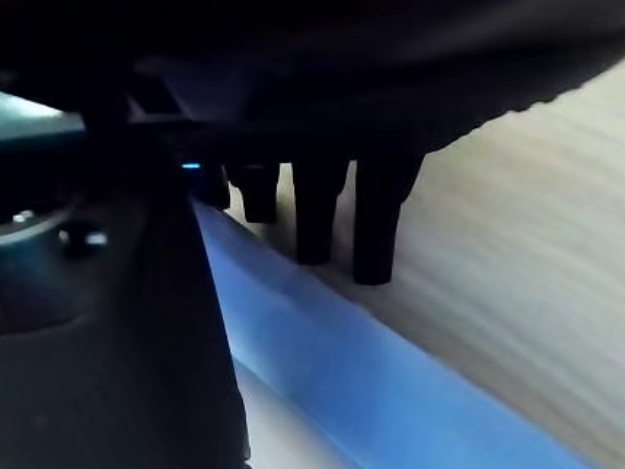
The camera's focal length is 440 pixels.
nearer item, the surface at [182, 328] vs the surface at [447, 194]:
surface at [182, 328]
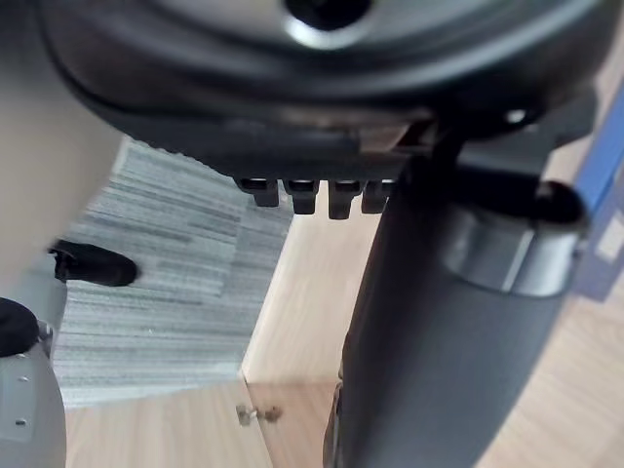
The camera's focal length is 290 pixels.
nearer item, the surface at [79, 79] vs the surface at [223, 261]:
surface at [79, 79]
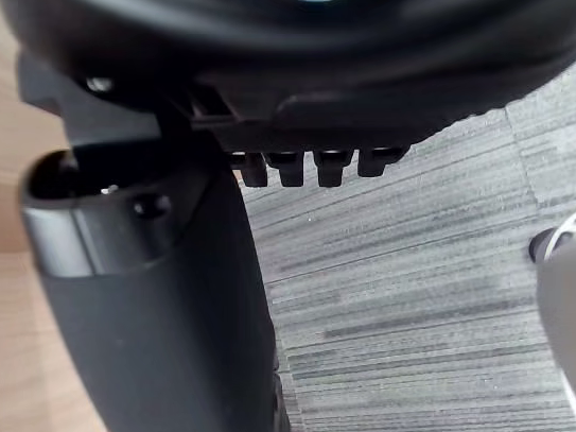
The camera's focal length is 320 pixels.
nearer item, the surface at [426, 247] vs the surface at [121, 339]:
surface at [121, 339]
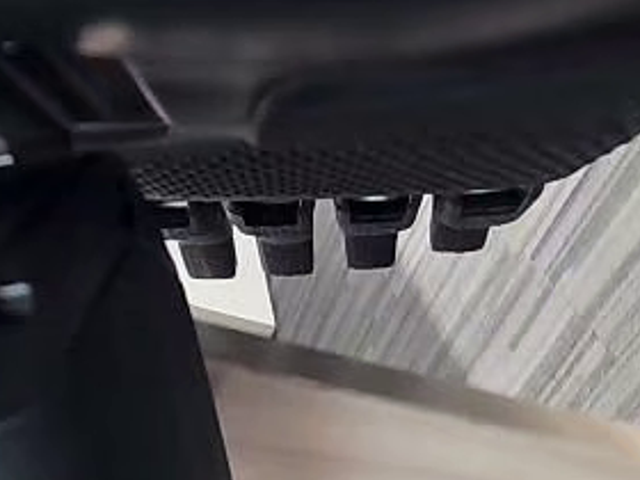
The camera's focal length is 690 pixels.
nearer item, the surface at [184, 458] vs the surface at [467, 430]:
surface at [184, 458]
